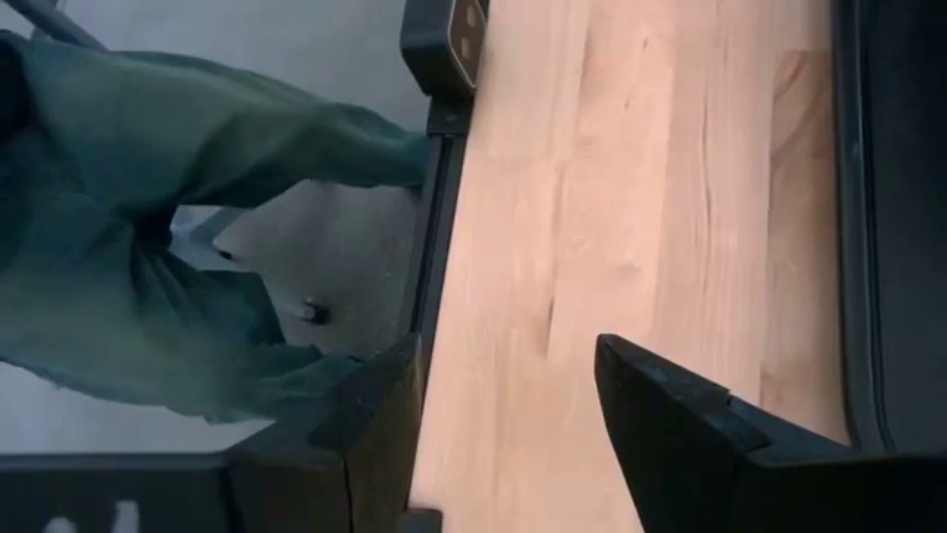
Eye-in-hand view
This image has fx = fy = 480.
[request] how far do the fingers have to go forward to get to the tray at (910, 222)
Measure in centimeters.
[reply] 10 cm
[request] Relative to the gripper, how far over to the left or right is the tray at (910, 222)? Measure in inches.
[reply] 7 in to the right
